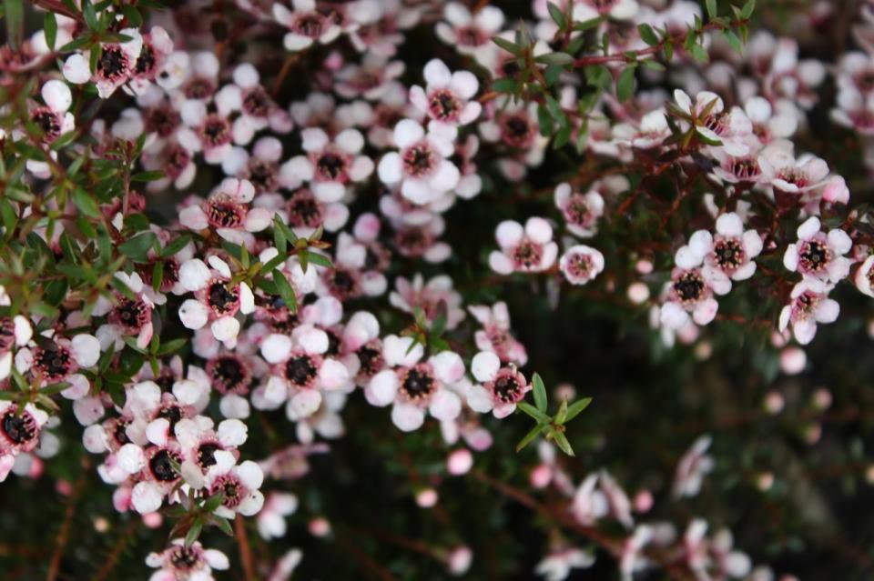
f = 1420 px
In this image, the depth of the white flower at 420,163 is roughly 22.7 cm.
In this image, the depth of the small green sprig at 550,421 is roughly 20.5 cm.
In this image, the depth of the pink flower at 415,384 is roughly 22.2 cm.
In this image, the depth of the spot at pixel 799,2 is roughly 27.7 cm.
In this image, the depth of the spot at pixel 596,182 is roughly 24.1 cm.
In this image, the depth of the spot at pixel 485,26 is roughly 24.3 cm.
